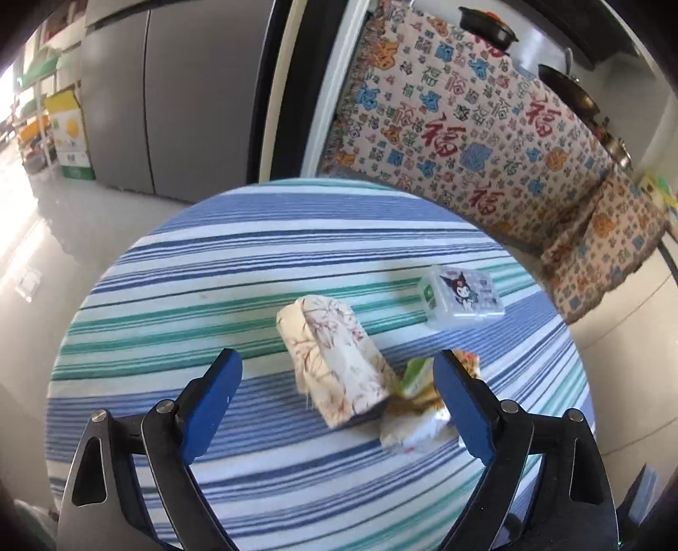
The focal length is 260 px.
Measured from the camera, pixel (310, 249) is 0.25 meters away.
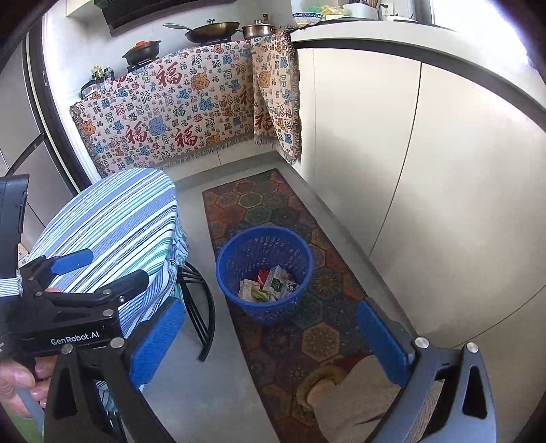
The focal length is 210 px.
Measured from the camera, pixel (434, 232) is 0.38 meters away.
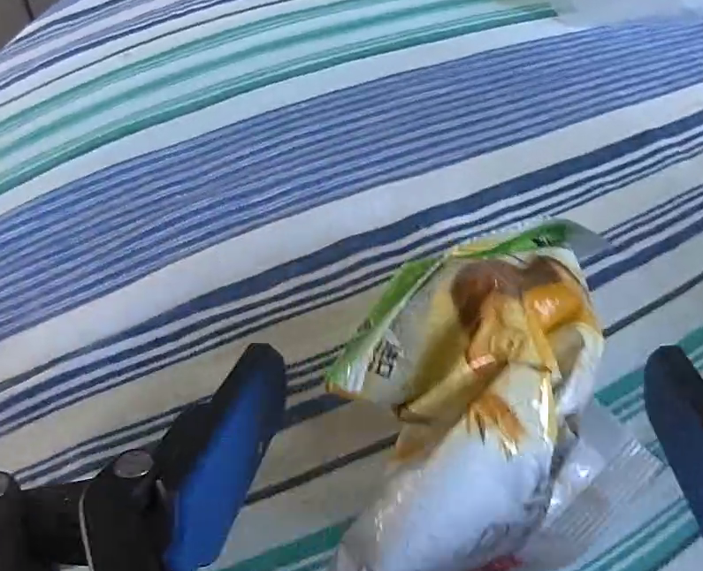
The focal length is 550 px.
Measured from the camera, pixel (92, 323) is 0.14 meters away.
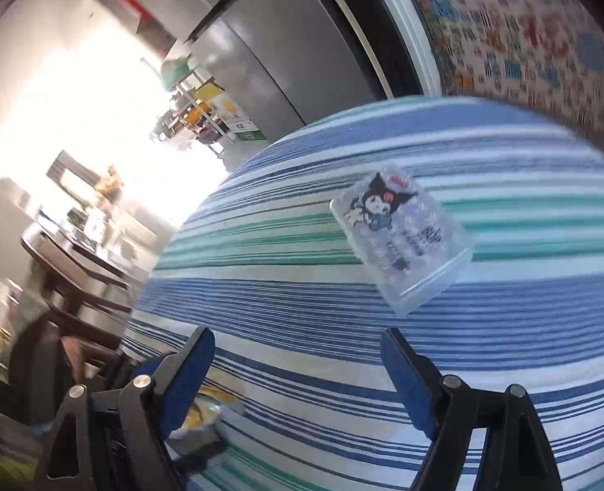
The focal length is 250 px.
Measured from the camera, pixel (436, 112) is 0.22 meters away.
